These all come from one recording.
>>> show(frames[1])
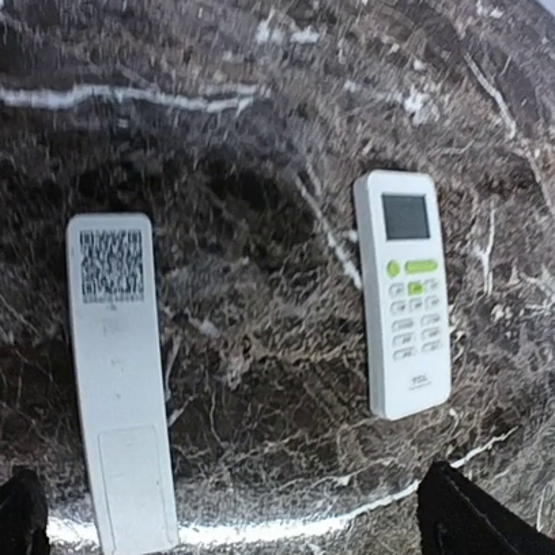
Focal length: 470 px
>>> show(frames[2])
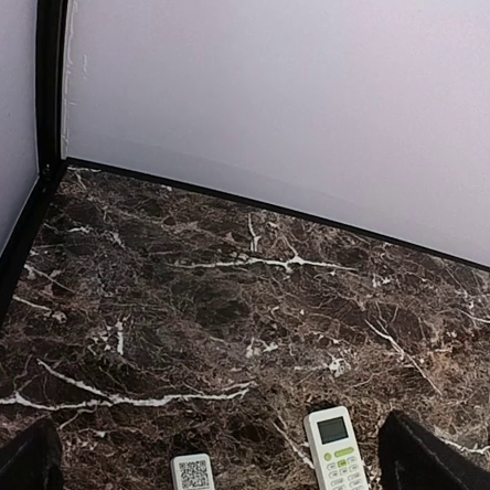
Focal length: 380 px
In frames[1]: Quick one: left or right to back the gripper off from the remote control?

Left.

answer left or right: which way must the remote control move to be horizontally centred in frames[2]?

Left.

